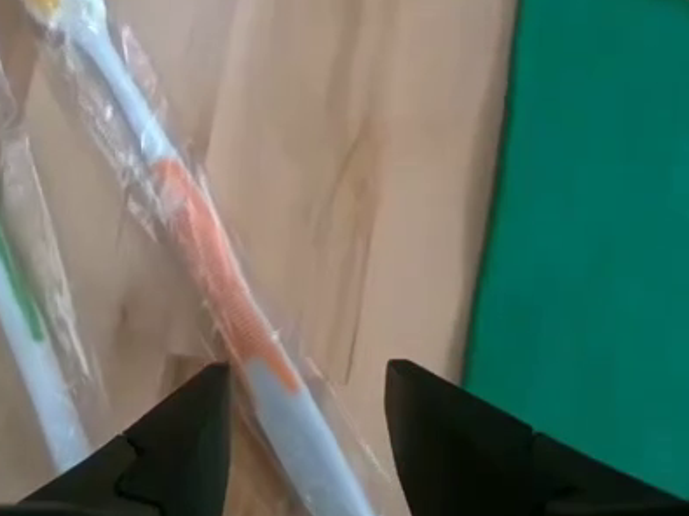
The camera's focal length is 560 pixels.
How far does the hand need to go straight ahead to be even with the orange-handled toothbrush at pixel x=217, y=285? 2.8 centimetres.
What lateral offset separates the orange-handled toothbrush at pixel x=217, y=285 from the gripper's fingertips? Left: 2.2 centimetres.
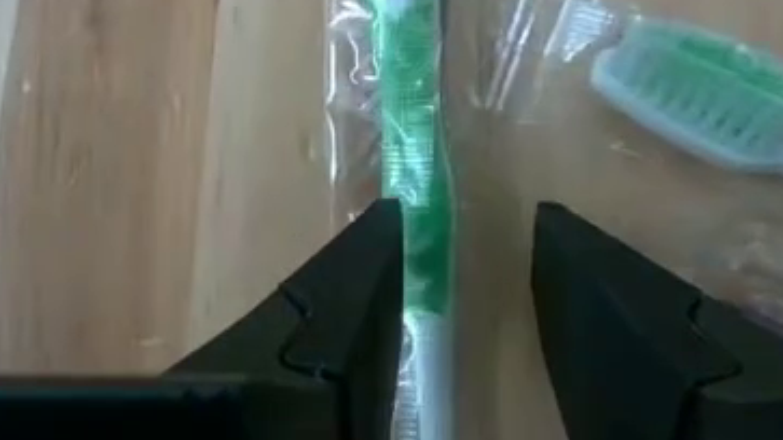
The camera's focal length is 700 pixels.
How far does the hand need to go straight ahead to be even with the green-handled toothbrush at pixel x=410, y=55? 1.3 centimetres.
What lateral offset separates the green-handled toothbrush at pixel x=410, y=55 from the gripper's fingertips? Left: 0.9 centimetres.
